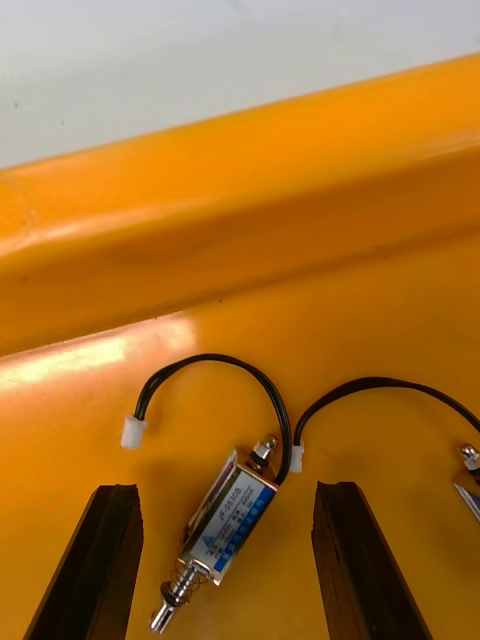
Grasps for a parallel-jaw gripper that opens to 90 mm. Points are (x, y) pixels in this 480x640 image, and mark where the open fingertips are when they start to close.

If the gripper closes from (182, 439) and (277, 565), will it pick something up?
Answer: Yes

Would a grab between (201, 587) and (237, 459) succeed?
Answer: No

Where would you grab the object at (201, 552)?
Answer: [[172, 474], [286, 535]]

